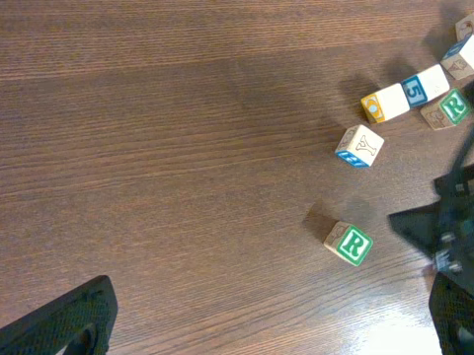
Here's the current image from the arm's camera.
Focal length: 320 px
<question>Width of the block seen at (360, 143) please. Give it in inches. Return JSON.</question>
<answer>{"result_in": 1.5}</answer>
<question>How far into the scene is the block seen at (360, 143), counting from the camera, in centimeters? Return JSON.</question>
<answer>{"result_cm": 31.0}</answer>
